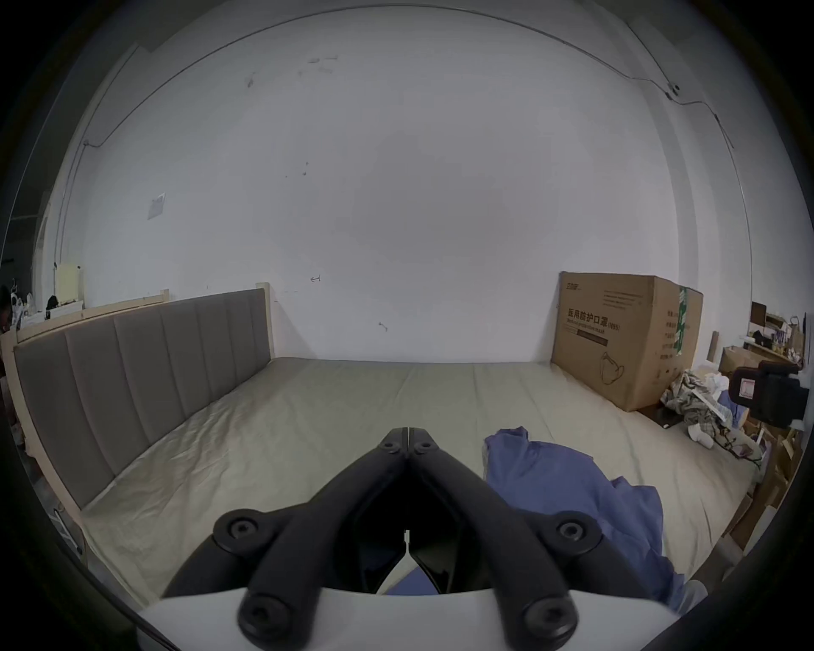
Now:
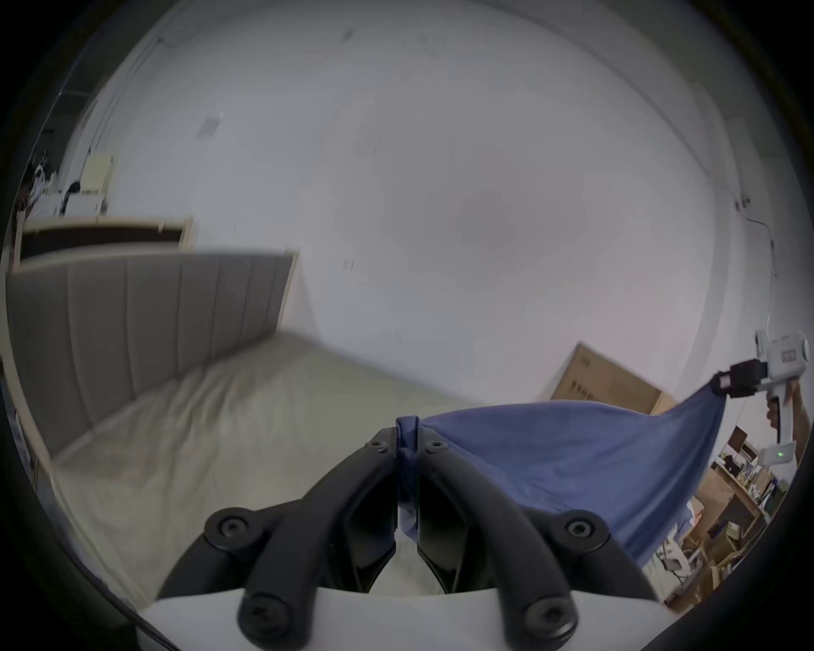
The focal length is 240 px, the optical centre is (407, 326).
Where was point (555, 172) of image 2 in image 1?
[473, 125]
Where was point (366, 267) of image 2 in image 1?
[332, 273]
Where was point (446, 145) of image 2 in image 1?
[365, 140]
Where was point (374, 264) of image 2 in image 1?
[337, 268]
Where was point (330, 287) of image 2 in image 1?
[306, 304]
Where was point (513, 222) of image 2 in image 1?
[450, 183]
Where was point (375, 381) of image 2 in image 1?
[373, 374]
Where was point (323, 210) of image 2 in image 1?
[277, 237]
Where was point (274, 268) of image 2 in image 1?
[249, 303]
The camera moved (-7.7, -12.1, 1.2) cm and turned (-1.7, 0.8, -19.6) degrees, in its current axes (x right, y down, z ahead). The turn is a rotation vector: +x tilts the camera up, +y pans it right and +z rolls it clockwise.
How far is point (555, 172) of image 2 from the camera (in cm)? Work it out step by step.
In image 1: (473, 125)
Lens distortion: too large to triangulate
Depth ≈ 87.8 cm
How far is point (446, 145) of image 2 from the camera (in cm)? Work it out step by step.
In image 1: (365, 140)
Lens distortion: too large to triangulate
Depth ≈ 89.7 cm
